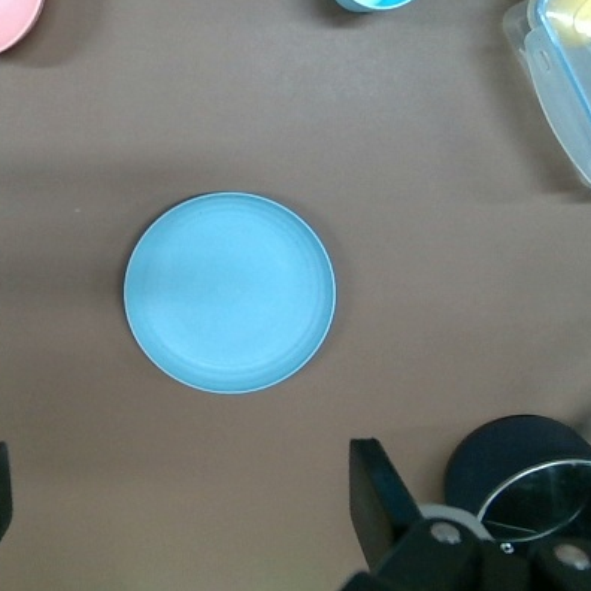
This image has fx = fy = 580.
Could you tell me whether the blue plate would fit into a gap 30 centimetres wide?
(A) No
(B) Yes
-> B
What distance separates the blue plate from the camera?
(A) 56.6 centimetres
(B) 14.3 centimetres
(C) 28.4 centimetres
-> A
